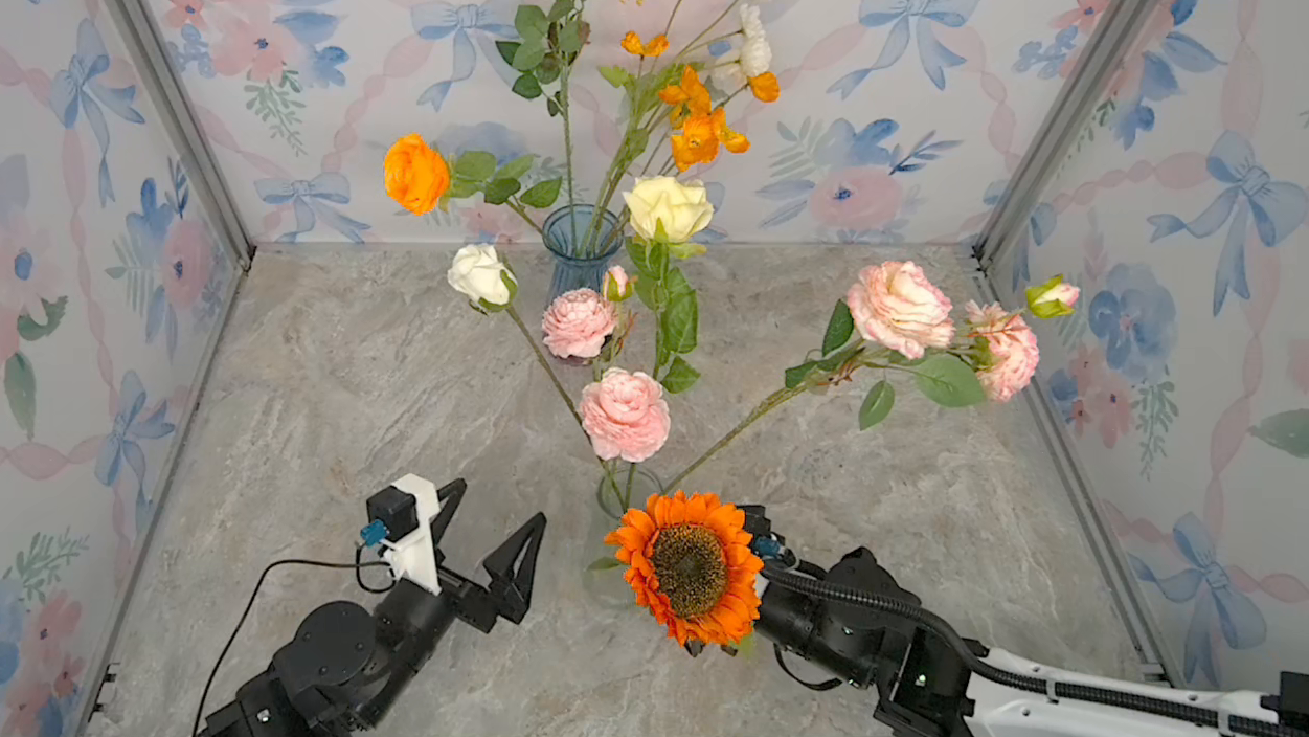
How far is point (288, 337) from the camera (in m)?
1.123
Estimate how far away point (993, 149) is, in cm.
112.9
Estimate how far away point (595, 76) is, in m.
0.873
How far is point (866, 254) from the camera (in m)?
1.235
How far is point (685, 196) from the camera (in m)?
0.646
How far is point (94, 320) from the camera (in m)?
0.890
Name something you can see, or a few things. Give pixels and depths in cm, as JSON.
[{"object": "orange poppy flower stem", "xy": [700, 130], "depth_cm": 83.4}, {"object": "pink rose flower stem", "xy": [545, 34], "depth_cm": 88.0}, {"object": "large orange ranunculus stem", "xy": [419, 175], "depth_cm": 71.9}, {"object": "white flower stem", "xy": [737, 36], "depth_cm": 88.5}, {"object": "blue purple glass vase", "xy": [580, 239], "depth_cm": 99.2}]
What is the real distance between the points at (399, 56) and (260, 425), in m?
0.517
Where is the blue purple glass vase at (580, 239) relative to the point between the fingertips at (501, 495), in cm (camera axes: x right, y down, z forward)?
7.4, -26.3, 29.3
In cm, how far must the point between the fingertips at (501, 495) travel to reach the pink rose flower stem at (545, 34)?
51.5
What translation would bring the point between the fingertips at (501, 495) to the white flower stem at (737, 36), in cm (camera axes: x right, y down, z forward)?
25.0, -48.1, 18.6
